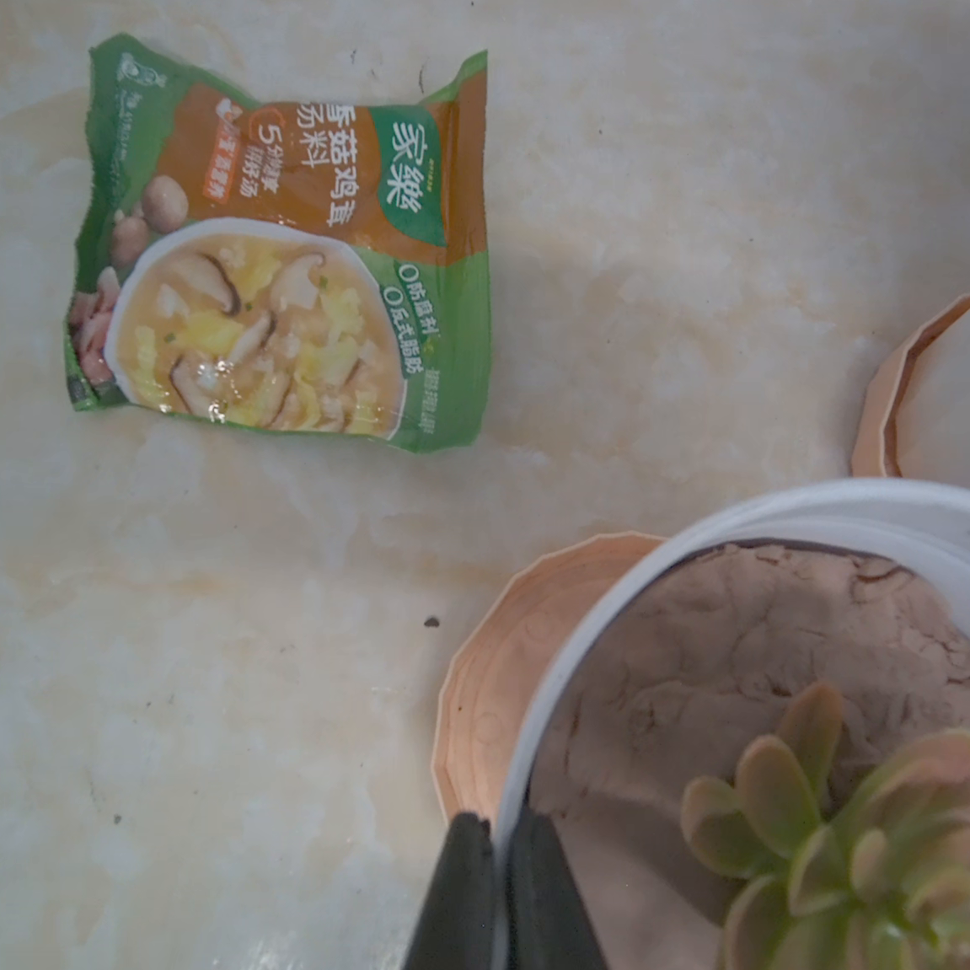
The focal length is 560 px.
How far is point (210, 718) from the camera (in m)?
0.191
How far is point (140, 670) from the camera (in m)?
0.191
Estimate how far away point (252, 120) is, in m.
0.203
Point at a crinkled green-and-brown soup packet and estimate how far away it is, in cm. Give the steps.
Pixel: (281, 297)
Edge pixels: (80, 233), (487, 254)
Size in the image = √((487 - 80)² + (254 - 233)²) = 408 px
Actual size ≈ 13.9 cm
Depth = focal length · actual size / size in the image = 560 · 13.9 / 408 = 19.1 cm
